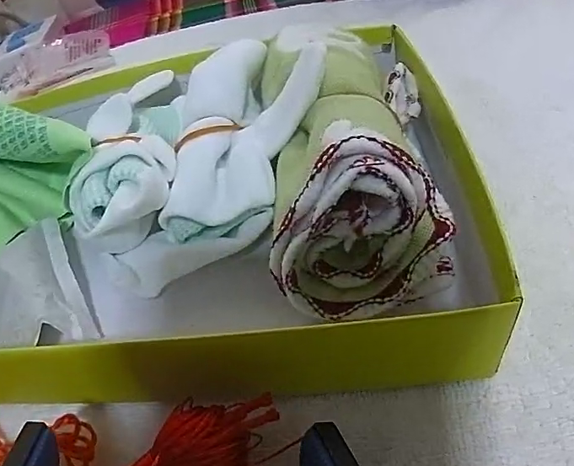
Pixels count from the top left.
**Question:** How far away does the point at 415,183 sit from the point where this was shot? Use centimeters. A rough figure will do.
**Answer:** 12 cm

**Question:** distance from camera to the point at 459,452? Use centimeters. A rough figure will do.
**Answer:** 12 cm

**Question:** What's the z-distance of the point at 569,64 from the camera? Use centimeters. A rough figure will do.
**Answer:** 24 cm

**Question:** Distance of the point at 569,64 relative to the point at 495,65? Use centimeters. A rough figure will do.
**Answer:** 5 cm

